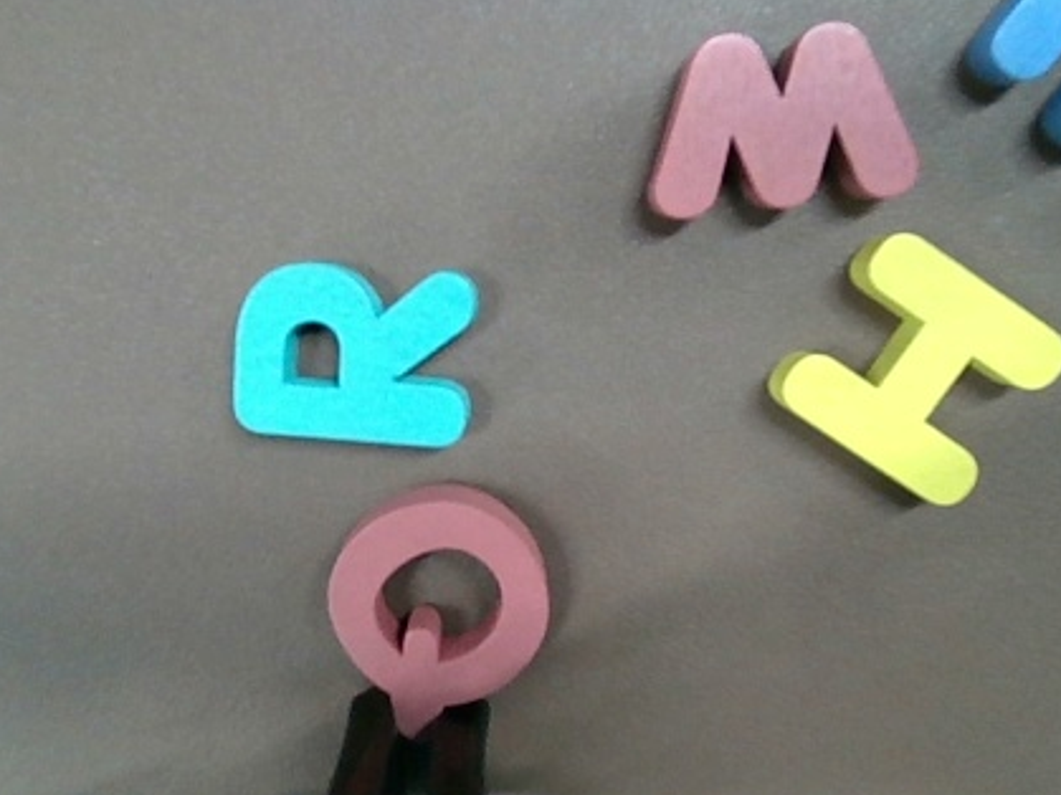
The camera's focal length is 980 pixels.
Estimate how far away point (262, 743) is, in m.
0.159
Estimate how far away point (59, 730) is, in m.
0.160
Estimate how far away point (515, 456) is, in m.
0.150
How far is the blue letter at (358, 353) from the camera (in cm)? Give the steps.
True size: about 2.8 cm
Edges: (237, 345), (429, 359)
Size in the image = sqrt((429 - 237)^2 + (359 - 345)^2) = 193 px
Distance = focal length * true size / size in the image = 980 * 2.8 / 193 = 14.2 cm
